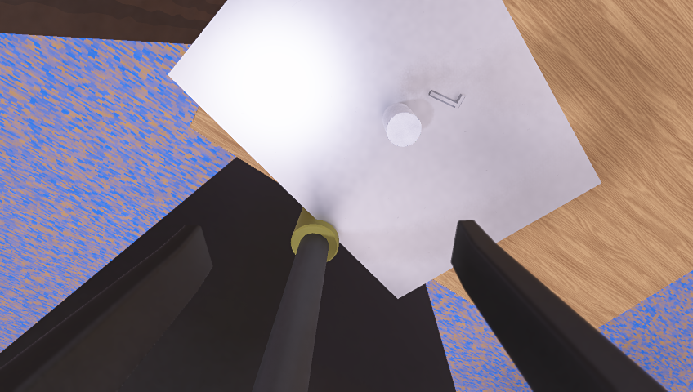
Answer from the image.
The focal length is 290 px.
Question: Report fingertip-to-cylinder range. I need it in cm. Digits only.
Answer: 28.9

Question: Would the hand remain short of the hex key following a 24 cm forward move along its axis? Yes or no?
Answer: yes

Question: The hex key — left of the gripper or not? Yes or no?
Answer: no

Question: Gripper aimed at pixel x=368, y=73, within 4 cm? Yes or no?
Answer: no

Question: How far is it, along the gripper's heading, from the fingertips to pixel x=422, y=224? I need it in cm. Digits only.
Answer: 35.0

